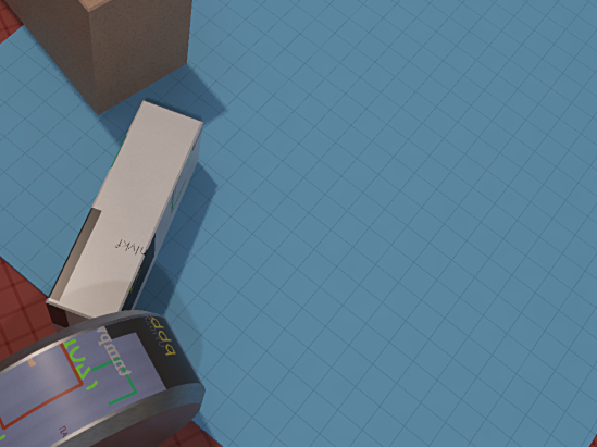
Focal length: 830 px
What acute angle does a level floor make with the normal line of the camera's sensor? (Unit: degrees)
64
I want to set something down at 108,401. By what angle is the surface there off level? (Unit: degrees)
11
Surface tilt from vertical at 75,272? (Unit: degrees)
90
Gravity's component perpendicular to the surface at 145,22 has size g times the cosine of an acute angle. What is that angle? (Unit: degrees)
90
